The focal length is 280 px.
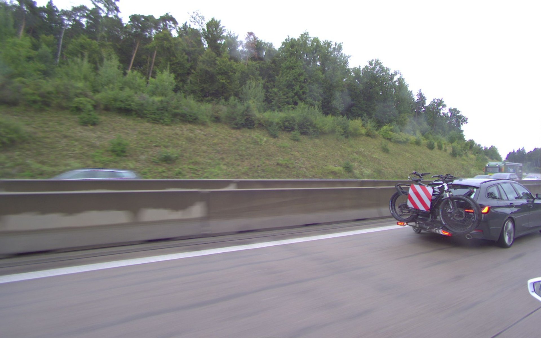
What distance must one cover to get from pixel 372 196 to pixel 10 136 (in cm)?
3088

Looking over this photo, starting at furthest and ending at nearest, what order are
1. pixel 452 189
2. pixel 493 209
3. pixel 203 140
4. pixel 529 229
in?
1. pixel 203 140
2. pixel 529 229
3. pixel 493 209
4. pixel 452 189

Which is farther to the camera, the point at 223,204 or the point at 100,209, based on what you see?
the point at 223,204

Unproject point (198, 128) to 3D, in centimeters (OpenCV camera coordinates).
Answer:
(-978, -546, 3663)

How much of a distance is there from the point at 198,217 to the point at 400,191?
4.22 meters

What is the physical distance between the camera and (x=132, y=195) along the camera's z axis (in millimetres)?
5665

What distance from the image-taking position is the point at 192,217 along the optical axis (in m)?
6.23

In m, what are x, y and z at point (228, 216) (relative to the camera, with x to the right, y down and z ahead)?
(-1.07, 1.06, 6.68)

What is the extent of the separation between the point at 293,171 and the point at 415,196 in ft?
102

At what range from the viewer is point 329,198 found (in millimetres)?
5266

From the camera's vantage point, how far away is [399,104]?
4.78 metres

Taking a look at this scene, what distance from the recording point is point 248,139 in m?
38.3

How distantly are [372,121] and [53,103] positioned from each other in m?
54.8

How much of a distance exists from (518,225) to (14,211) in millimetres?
9968

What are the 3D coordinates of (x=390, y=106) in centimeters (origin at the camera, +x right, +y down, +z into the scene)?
(207, -110, 487)

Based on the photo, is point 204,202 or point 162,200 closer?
point 162,200

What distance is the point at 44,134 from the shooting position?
84.8 feet

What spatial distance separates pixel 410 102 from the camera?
15.6ft

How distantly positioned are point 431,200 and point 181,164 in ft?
90.7

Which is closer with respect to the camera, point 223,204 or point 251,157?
point 223,204

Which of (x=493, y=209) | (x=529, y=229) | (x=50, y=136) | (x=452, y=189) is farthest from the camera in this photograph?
(x=50, y=136)

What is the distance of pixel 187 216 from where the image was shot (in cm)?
616

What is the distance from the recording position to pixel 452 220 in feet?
15.2
